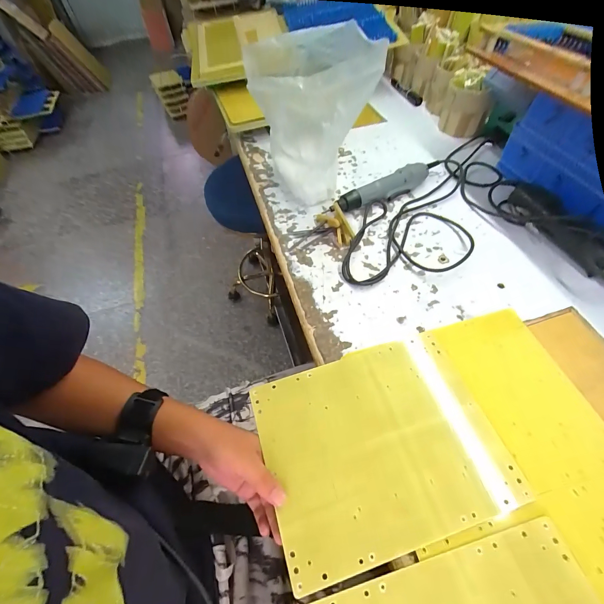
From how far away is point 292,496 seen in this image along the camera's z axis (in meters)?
0.314

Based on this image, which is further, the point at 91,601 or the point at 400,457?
the point at 400,457

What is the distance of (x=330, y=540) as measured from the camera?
0.290 m

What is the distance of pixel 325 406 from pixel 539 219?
42.0cm

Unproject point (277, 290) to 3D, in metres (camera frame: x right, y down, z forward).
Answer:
(-0.101, -0.047, 1.288)

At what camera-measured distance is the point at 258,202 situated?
1.926 feet

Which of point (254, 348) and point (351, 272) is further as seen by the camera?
point (254, 348)

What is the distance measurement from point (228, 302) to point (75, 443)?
3.491 ft

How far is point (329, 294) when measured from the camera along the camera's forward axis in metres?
0.454

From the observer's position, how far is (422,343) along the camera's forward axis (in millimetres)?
394

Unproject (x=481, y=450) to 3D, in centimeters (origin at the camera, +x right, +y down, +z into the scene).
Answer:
(18.9, 15.6, 32.3)

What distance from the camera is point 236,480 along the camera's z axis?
1.104 feet

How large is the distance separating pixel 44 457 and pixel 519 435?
1.447 ft

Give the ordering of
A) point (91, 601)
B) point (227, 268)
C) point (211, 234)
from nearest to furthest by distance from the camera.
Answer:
point (91, 601), point (227, 268), point (211, 234)

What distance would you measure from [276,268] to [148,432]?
965 mm

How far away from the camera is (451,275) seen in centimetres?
46.6

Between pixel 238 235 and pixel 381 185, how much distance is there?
110.4cm

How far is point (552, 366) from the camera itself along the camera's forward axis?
37.8 cm

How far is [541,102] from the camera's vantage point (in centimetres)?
47.7

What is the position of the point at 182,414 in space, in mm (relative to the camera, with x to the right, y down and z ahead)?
(-137, 130, 353)

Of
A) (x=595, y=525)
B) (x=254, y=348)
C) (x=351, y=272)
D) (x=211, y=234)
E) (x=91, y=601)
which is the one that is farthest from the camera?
(x=211, y=234)

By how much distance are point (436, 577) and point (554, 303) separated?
0.385 m

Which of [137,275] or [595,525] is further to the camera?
[137,275]
